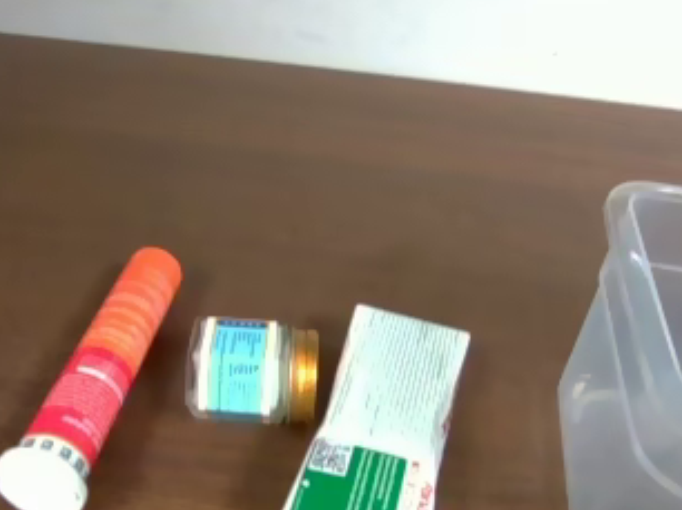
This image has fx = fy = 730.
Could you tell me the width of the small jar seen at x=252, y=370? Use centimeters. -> 5.1 centimeters or so.
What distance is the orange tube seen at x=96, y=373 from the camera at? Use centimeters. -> 28.6 centimeters, roughly.
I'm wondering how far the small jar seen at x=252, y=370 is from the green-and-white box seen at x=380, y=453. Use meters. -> Around 0.058 meters.
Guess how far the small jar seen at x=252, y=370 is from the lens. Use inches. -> 11.1 inches from the camera.
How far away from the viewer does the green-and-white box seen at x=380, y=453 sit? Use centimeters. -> 25.9 centimeters or so.
